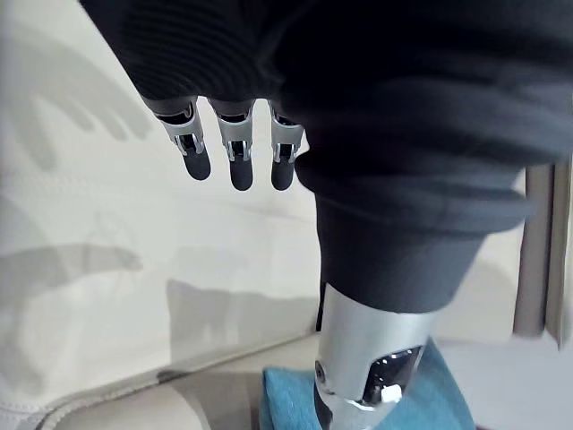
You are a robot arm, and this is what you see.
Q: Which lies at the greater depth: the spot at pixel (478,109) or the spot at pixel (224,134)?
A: spot at pixel (224,134)
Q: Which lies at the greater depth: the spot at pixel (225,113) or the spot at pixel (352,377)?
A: spot at pixel (225,113)
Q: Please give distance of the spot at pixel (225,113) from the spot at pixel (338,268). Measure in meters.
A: 0.096
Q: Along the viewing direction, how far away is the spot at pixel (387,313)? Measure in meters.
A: 0.066
